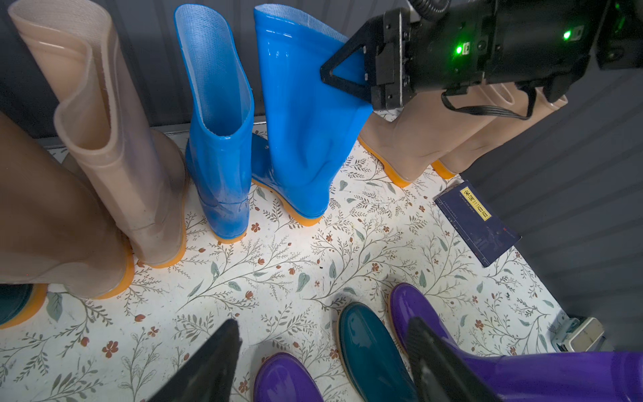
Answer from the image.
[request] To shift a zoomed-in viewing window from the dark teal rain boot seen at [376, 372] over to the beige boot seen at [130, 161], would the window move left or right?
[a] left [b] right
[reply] a
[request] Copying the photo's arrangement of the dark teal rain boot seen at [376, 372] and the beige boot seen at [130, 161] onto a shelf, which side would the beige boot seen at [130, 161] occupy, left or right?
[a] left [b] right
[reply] a
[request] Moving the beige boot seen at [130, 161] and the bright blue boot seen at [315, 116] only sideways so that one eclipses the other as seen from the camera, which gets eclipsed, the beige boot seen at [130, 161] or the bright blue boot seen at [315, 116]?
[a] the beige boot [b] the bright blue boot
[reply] b
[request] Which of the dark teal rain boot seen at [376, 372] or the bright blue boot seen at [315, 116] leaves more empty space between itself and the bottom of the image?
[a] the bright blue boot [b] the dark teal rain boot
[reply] a
